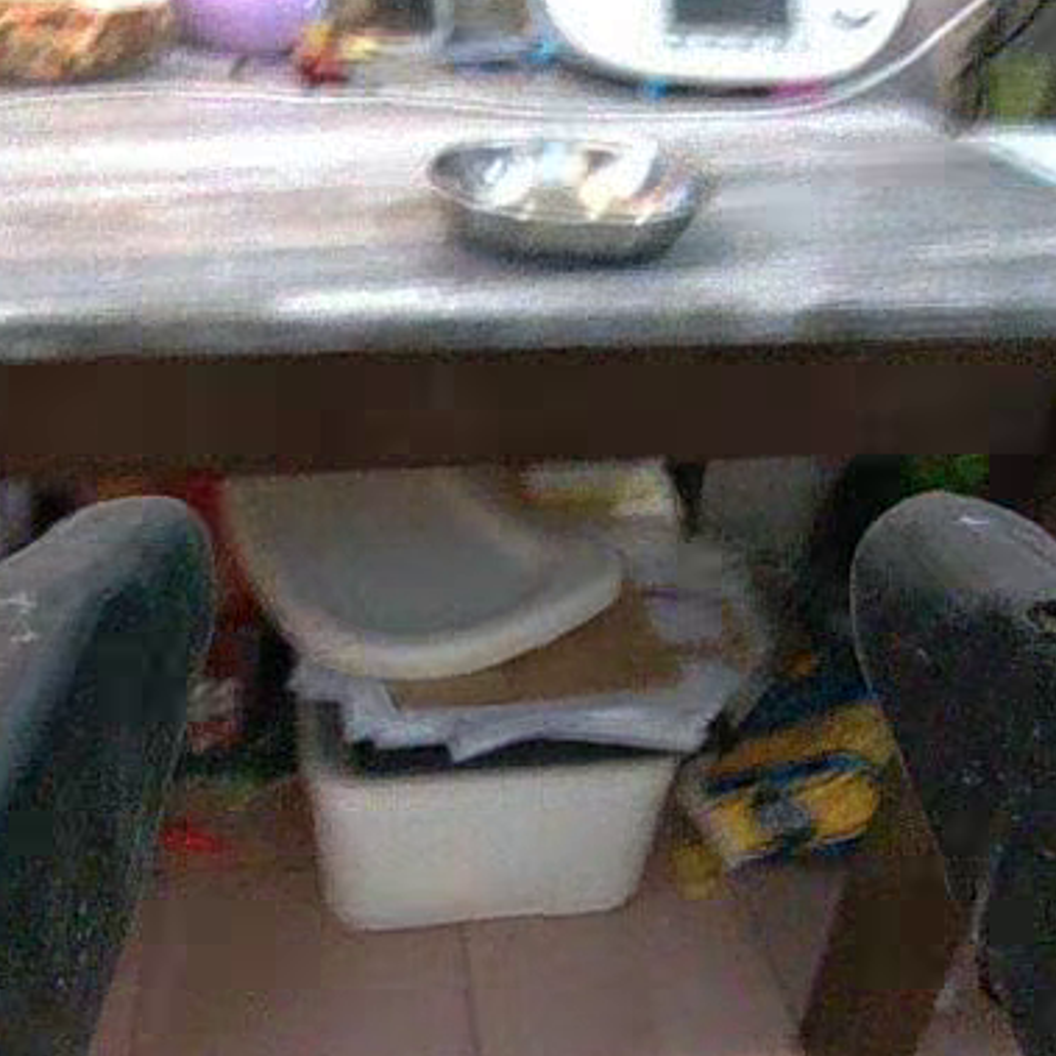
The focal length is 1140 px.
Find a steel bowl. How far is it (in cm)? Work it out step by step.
Position in the image: (525, 221)
Edge pixels: (441, 200), (703, 200)
Size in pixels = 703 - 441 = 262 px
Real size ~ 11.7 cm
Distance = focal length * real size / size in pixels = 1140 * 11.7 / 262 = 50.9 cm
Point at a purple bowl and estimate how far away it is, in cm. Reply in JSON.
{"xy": [241, 4], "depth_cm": 81.8}
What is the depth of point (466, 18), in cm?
96.9
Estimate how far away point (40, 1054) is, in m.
0.068
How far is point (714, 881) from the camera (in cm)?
104.9
